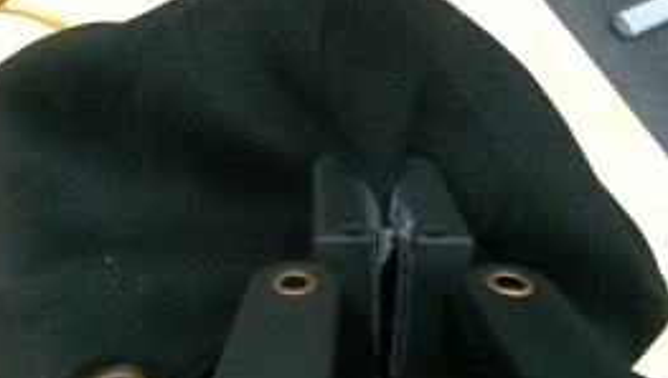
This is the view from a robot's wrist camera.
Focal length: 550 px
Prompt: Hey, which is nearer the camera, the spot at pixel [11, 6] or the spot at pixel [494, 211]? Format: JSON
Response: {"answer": "spot at pixel [494, 211]"}

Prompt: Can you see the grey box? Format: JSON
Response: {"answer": false}

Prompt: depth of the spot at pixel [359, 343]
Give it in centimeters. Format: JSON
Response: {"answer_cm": 8.4}

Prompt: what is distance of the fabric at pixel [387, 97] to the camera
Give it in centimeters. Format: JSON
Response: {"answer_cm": 12.1}

